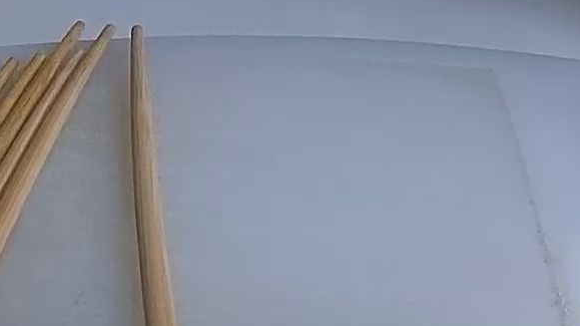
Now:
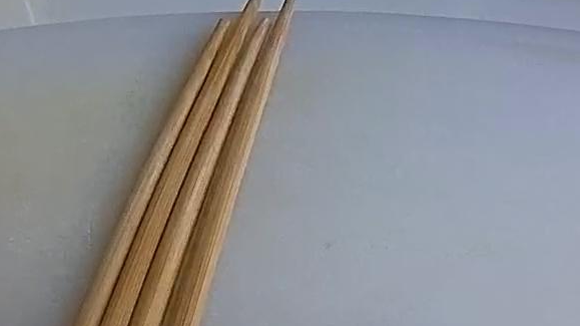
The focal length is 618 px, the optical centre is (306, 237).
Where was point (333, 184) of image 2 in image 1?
[105, 227]
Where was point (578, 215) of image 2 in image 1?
[370, 257]
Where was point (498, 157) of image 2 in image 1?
[289, 192]
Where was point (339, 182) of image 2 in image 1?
[111, 225]
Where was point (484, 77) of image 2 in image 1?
[296, 100]
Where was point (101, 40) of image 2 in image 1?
out of view
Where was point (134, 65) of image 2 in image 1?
out of view
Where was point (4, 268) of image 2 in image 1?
out of view
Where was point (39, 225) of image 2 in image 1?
out of view
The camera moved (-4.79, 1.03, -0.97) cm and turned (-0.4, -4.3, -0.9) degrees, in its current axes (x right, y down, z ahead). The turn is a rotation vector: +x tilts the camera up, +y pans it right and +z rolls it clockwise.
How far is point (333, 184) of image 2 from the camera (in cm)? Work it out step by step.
Match in image 1: (105, 227)
Lens distortion: too large to triangulate
Depth by eye ≈ 16.9 cm
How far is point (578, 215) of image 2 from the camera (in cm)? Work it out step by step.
Match in image 1: (370, 257)
Lens distortion: too large to triangulate
Depth by eye ≈ 15.8 cm
